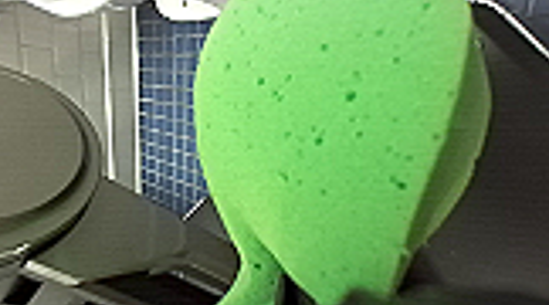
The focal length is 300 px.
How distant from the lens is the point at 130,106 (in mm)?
1114

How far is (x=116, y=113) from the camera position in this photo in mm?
1074

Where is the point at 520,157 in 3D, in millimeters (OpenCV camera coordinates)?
(218, 5, 270)

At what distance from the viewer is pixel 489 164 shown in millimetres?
281

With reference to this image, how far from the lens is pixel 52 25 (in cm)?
87.2

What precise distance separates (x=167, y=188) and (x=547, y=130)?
1044mm

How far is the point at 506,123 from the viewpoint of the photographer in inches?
10.76

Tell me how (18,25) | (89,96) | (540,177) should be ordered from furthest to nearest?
(89,96), (18,25), (540,177)

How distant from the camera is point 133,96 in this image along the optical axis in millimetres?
1118

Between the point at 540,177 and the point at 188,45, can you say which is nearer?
the point at 540,177

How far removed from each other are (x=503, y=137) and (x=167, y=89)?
0.955 m

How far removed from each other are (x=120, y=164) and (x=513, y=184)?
116.6 cm

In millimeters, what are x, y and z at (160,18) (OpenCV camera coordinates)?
(-383, -452, 979)

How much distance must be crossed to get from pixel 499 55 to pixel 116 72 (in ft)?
3.662

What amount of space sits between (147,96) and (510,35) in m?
1.064

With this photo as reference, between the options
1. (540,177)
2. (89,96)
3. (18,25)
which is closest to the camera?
(540,177)

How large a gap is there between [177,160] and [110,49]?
462 mm

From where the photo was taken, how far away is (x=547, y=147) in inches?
10.28

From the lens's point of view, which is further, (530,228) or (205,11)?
(205,11)

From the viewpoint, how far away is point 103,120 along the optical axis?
103.9cm

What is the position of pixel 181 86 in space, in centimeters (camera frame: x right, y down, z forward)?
(-30.9, -21.9, 96.7)

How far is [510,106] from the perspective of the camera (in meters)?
0.272

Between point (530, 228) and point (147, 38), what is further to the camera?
point (147, 38)
